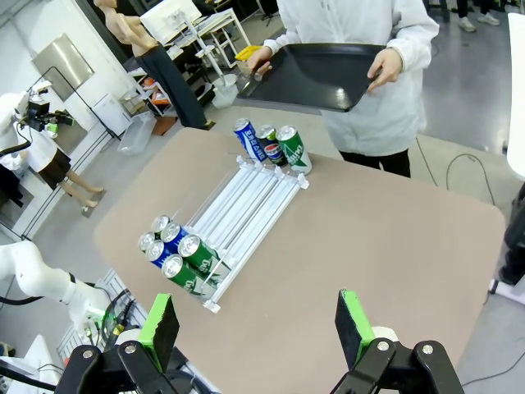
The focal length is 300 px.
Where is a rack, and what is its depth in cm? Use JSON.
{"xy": [234, 219], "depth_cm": 75.7}
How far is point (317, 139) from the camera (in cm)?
215.4
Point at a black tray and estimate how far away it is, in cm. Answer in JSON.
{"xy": [317, 75], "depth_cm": 62.1}
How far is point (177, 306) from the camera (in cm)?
67.6
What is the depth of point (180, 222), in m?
0.852
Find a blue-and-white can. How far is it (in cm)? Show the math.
Pixel: (174, 233)
Endpoints: (166, 247), (179, 225)
Span in the image = √((179 − 166)² + (247 − 225)²) = 26 px
Actual span ≈ 5.5 cm
Distance = focal length × actual span ÷ span in the image = 300 × 5.5 ÷ 26 = 63.5 cm
